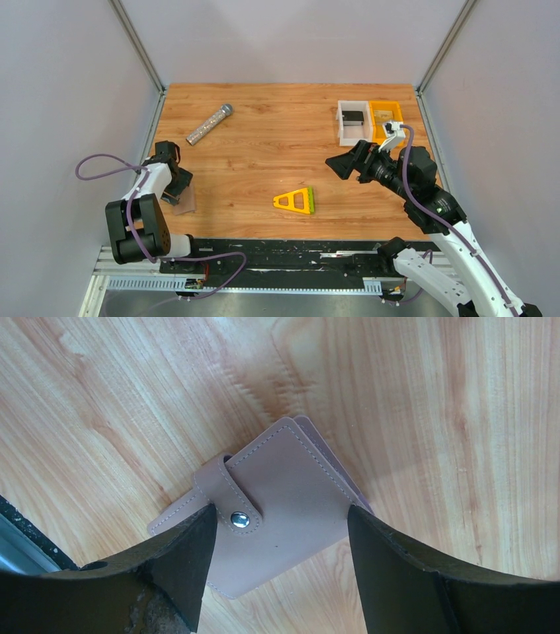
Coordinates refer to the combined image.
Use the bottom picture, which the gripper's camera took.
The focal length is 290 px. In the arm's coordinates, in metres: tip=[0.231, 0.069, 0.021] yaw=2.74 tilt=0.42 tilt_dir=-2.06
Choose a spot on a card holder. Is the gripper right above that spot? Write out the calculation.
Card holder: at (284, 508)
Going straight down, the gripper lands at: (282, 511)
Gap right in the image ≈ 0.000 m
Gap up in the image ≈ 0.004 m
Image right, in the arm's axes = (cos(yaw), sin(yaw)) = (cos(2.74), sin(2.74)) = (-0.920, 0.391)
Image up, in the arm's axes = (-sin(yaw), cos(yaw)) = (-0.391, -0.920)
Move = gap right × image right + gap up × image up = 0.000 × (-0.920, 0.391) + 0.004 × (-0.391, -0.920) = (-0.002, -0.004) m
Goal = tip + move = (0.231, 0.069) + (-0.002, -0.004) = (0.229, 0.065) m
Distance to move = √((-0.002)² + (-0.004)²) = 0.004 m
Lined up (within 0.02 m)? 0.004 < 0.02, so yes
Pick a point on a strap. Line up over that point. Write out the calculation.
Strap: at (218, 482)
Going straight down, the gripper lands at: (282, 511)
Gap right in the image ≈ -0.031 m
Gap up in the image ≈ 0.020 m
Image right, in the arm's axes = (cos(yaw), sin(yaw)) = (cos(2.74), sin(2.74)) = (-0.920, 0.391)
Image up, in the arm's axes = (-sin(yaw), cos(yaw)) = (-0.391, -0.920)
Move = gap right × image right + gap up × image up = -0.031 × (-0.920, 0.391) + 0.020 × (-0.391, -0.920) = (0.021, -0.031) m
Goal = tip + move = (0.231, 0.069) + (0.021, -0.031) = (0.252, 0.038) m
Distance to move = √(0.021² + (-0.031)²) = 0.037 m
Lined up before the move (within 0.02 m)? 0.037 ≥ 0.02, so no
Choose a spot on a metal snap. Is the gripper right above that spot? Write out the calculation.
Metal snap: at (239, 520)
Going straight down, the gripper lands at: (282, 511)
Gap right in the image ≈ -0.022 m
Gap up in the image ≈ 0.000 m
Image right, in the arm's axes = (cos(yaw), sin(yaw)) = (cos(2.74), sin(2.74)) = (-0.920, 0.391)
Image up, in the arm's axes = (-sin(yaw), cos(yaw)) = (-0.391, -0.920)
Move = gap right × image right + gap up × image up = -0.022 × (-0.920, 0.391) + 0.000 × (-0.391, -0.920) = (0.020, -0.009) m
Goal = tip + move = (0.231, 0.069) + (0.020, -0.009) = (0.251, 0.060) m
Distance to move = √(0.020² + (-0.009)²) = 0.022 m
Lined up (within 0.02 m)? 0.022 ≥ 0.02, so no
